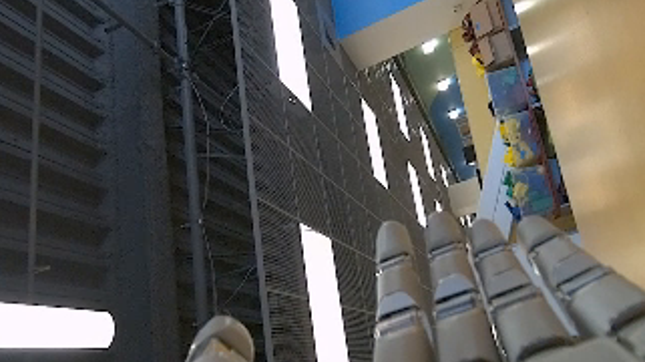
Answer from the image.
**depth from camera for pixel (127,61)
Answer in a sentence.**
The distance between the lens and pixel (127,61) is 4384 mm.

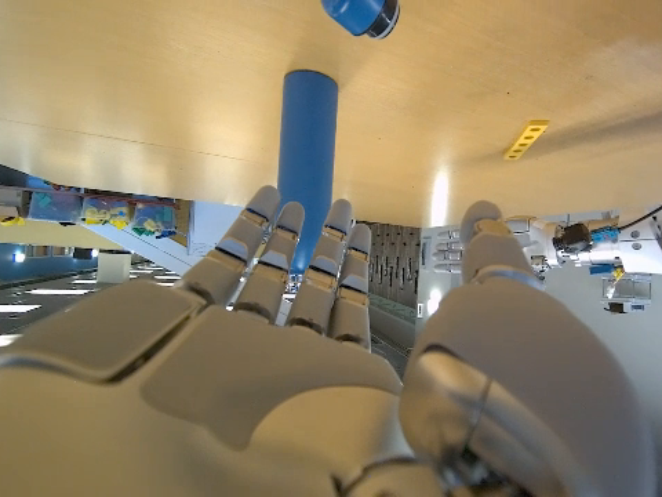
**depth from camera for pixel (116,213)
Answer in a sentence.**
The distance between the lens and pixel (116,213) is 4508 mm.

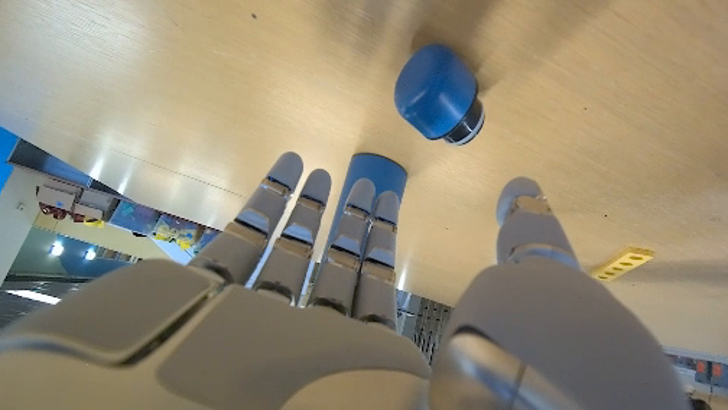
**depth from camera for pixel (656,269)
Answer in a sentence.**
The distance between the lens and pixel (656,269) is 393 mm.

